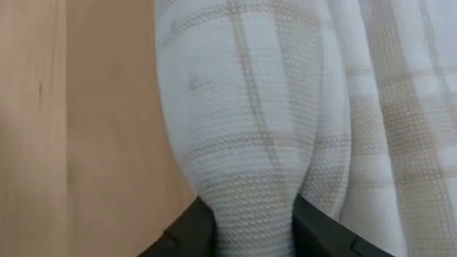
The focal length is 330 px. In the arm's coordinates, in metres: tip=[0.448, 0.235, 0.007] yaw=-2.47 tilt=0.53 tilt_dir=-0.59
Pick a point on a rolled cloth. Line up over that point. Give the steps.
Rolled cloth: pixel (251, 169)
Going straight down, the gripper lands at: (253, 206)
Offset right in the picture ~ 0.001 m
Offset up in the picture ~ 0.011 m
Picture right, in the arm's axes = (cos(yaw), sin(yaw)) = (cos(-2.47), sin(-2.47)) = (-0.783, -0.622)
Picture up, in the arm's axes = (-sin(yaw), cos(yaw)) = (0.622, -0.783)
Move = offset right * picture right + offset up * picture up = 0.001 * (-0.783, -0.622) + 0.011 * (0.622, -0.783) = (0.006, -0.009) m
Goal = tip + move = (0.448, 0.235) + (0.006, -0.009) = (0.454, 0.226) m
Length of the move = sqrt(0.006**2 + (-0.009)**2) = 0.011 m
Already lined up (within 0.02 m)? 0.011 < 0.02, so yes
